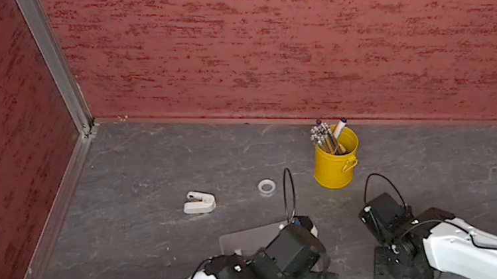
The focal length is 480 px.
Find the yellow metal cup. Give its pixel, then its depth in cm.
(332, 169), 106.0 cm
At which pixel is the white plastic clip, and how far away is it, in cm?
(196, 203), 105.4 cm
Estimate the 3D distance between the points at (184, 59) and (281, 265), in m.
0.668
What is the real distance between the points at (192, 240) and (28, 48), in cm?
53.7
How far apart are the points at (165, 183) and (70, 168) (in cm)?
27.8
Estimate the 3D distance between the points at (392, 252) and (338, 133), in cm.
43.3
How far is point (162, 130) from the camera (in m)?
1.221
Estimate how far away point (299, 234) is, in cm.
62.8
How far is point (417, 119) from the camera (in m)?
1.270
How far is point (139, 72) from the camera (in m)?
1.153
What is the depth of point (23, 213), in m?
1.009
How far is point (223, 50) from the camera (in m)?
1.099
